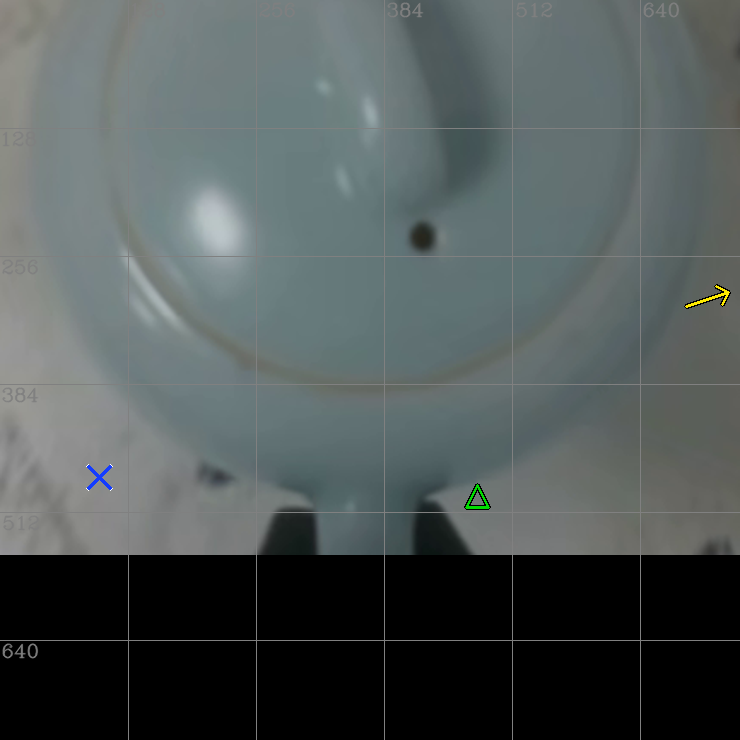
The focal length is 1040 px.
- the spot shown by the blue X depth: 22.8 cm
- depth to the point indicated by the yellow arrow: 22.8 cm
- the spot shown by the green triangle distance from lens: 22.7 cm
